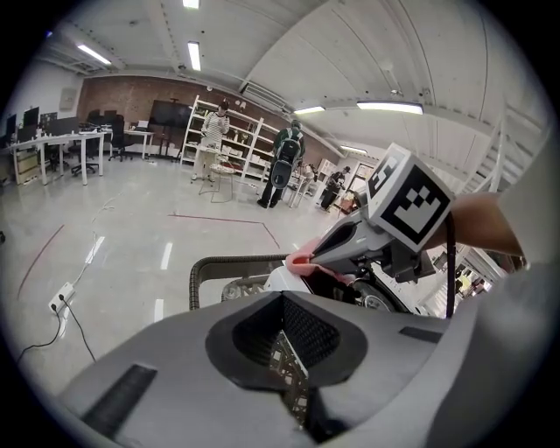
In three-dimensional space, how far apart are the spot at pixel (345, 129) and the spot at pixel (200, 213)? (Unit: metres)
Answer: Looks like 4.71 meters.
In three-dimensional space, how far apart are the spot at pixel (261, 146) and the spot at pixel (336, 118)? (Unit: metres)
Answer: Looks like 2.53 meters.
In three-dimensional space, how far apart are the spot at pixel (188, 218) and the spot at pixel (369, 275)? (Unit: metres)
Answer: Looks like 1.63 meters.
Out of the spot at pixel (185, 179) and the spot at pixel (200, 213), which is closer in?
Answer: The spot at pixel (200, 213), by the look of it.
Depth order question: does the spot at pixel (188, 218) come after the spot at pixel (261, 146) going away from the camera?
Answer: nope
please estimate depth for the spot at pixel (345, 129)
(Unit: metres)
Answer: I'd say 3.50 meters.
